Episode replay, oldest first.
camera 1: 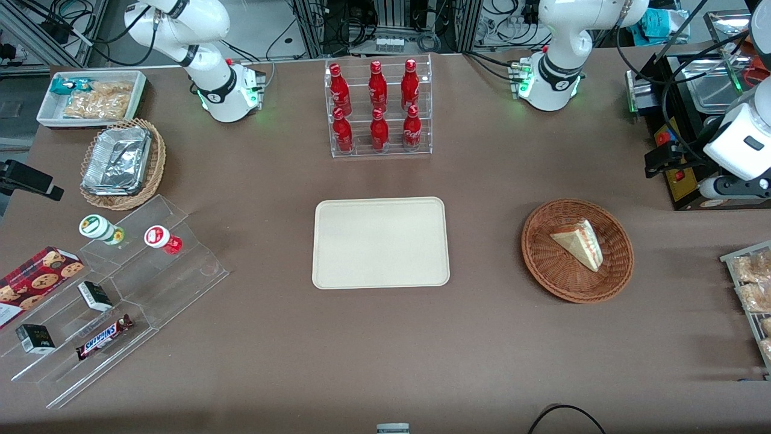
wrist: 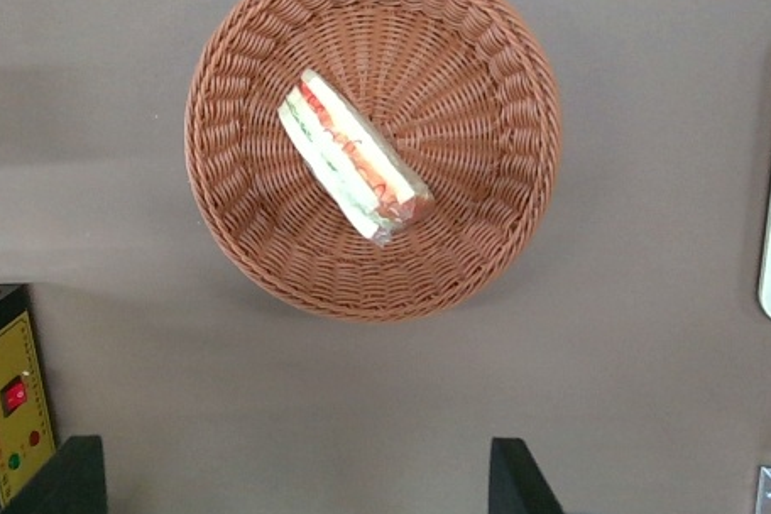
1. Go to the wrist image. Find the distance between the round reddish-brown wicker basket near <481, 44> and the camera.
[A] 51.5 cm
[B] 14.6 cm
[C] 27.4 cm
A
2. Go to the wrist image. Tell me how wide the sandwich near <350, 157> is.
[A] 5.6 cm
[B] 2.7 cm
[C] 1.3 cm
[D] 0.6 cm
A
